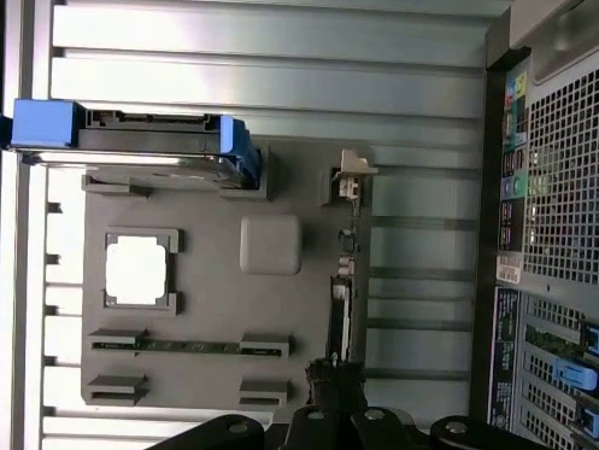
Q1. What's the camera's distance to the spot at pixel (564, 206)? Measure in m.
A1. 0.268

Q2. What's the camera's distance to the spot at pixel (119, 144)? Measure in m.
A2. 0.215

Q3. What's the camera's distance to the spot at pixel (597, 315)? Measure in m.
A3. 0.231

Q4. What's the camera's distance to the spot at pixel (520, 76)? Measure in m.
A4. 0.330

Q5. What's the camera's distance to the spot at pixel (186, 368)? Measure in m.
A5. 0.361

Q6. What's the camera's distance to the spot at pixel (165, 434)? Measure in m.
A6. 0.369

